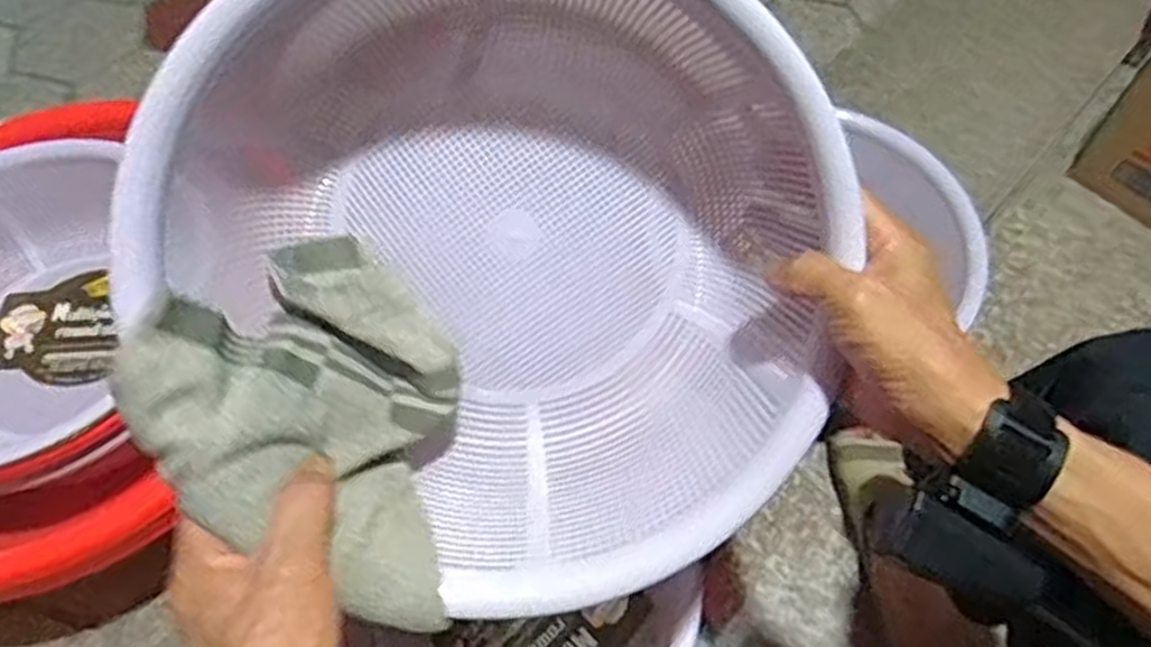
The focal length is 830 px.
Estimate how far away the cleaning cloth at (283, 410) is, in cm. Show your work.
Endpoints: (353, 236), (353, 617)
Actual size ≈ 20.3 cm
Size in the image = 617 - 236 = 381 px
Depth = focal length × actual size / size in the image = 830 × 20.3 / 381 = 44.2 cm
